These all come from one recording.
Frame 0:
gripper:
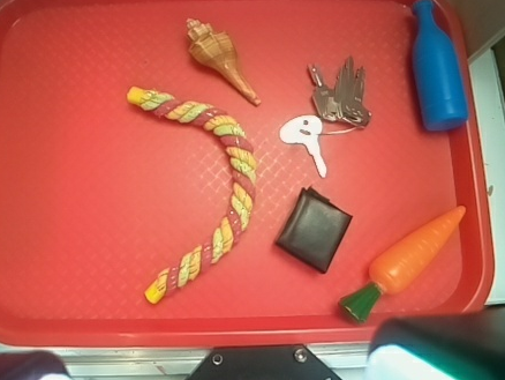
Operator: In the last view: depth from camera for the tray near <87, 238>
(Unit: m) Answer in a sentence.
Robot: The tray near <87, 238> lies at roughly 0.276 meters from the camera.
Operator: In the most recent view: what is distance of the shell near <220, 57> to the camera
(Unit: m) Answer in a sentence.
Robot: The distance from the camera to the shell near <220, 57> comes out to 0.301 meters.
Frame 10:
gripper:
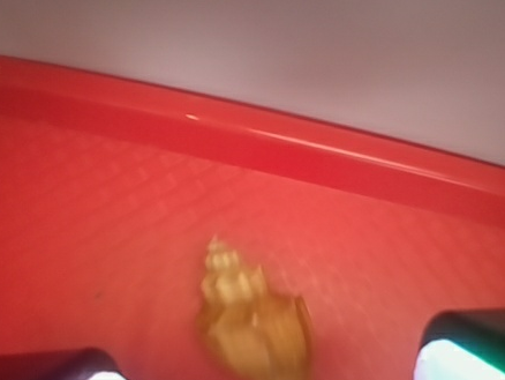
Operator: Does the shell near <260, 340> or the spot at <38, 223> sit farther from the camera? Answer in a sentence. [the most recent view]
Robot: Between the shell near <260, 340> and the spot at <38, 223>, the more distant from the lens is the spot at <38, 223>.
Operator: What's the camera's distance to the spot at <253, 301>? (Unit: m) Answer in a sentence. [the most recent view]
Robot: The spot at <253, 301> sits 0.129 meters from the camera.
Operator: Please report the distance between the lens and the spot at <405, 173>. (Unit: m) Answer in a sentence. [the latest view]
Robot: The spot at <405, 173> is at a depth of 0.144 meters.
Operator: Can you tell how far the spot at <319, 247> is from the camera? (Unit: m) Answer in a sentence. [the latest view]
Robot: Along the camera's viewing axis, the spot at <319, 247> is 0.142 meters out.
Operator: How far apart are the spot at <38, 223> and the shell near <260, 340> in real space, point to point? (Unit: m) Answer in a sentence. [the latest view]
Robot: Taking depth into account, the spot at <38, 223> and the shell near <260, 340> are 0.094 meters apart.
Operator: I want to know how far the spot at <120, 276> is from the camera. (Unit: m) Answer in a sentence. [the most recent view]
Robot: From the look of it, the spot at <120, 276> is 0.138 meters from the camera.
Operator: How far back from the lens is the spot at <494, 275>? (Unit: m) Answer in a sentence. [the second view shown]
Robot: The distance between the lens and the spot at <494, 275> is 0.138 meters.
